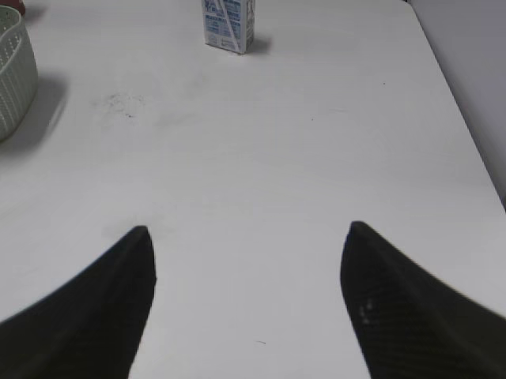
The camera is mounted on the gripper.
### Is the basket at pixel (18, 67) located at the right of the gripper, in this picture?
No

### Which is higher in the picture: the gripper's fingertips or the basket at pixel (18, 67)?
The basket at pixel (18, 67).

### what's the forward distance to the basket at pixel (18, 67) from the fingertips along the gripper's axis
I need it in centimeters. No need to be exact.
Approx. 34 cm.

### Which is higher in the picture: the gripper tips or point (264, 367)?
The gripper tips.

